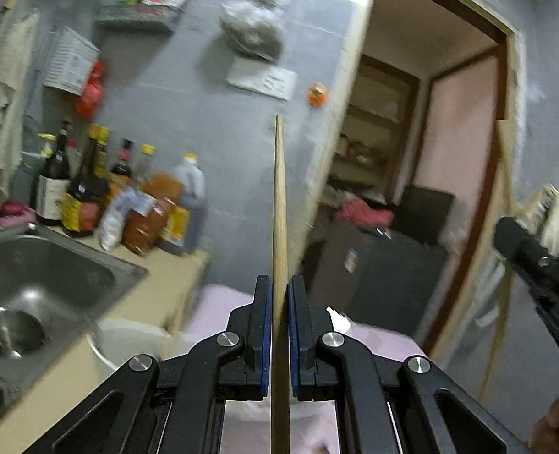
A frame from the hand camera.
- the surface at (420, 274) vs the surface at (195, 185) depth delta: 23 inches
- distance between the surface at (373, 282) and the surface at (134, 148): 43 inches
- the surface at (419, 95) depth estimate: 73 inches
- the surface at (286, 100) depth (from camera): 28 inches
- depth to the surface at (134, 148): 28 inches
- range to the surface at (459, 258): 38 inches
